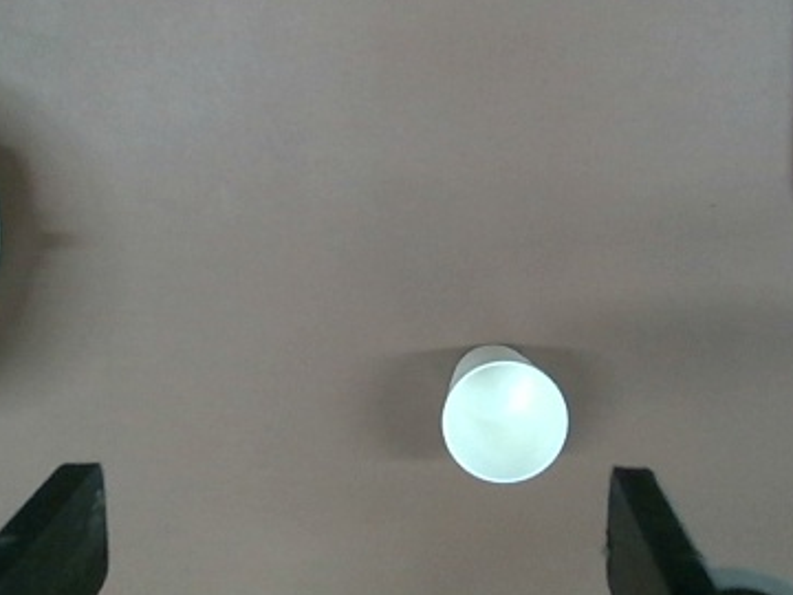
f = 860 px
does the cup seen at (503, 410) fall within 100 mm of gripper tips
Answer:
Nope.
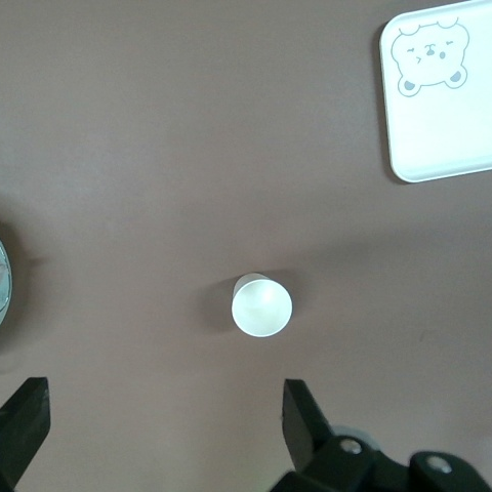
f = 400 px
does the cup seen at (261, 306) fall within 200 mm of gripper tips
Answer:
Nope.
